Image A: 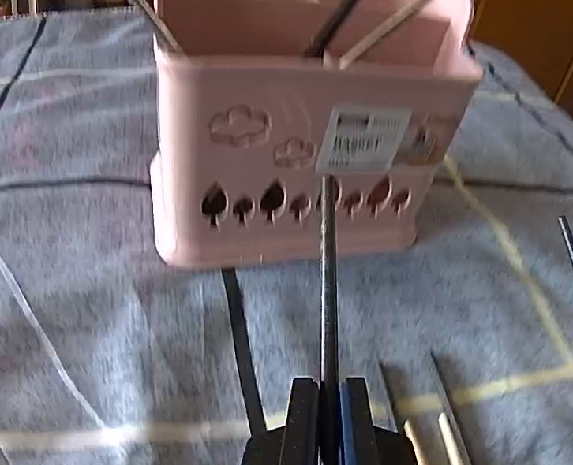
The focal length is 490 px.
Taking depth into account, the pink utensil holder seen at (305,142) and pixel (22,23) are 418 mm apart.
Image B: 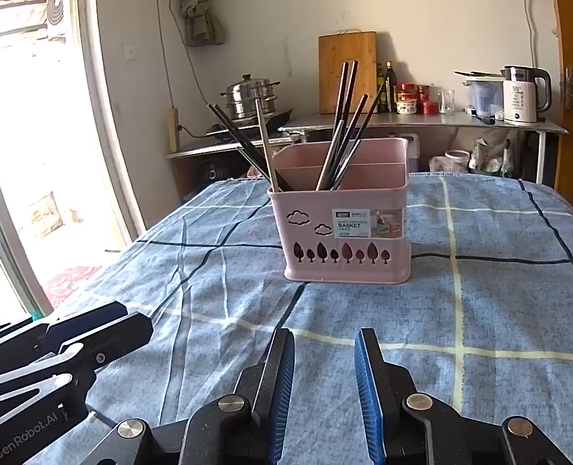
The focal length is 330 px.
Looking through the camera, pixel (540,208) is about 438 mm away.
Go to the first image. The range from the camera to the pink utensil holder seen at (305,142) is 209 mm.
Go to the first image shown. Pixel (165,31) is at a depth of 167 mm.
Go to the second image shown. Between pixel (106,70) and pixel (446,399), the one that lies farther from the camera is pixel (106,70).
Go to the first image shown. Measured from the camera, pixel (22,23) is 434 mm away.
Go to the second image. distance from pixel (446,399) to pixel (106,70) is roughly 1673 mm
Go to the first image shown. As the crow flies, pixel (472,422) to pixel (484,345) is 46 mm.
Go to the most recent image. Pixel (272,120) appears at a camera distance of 1499 mm.
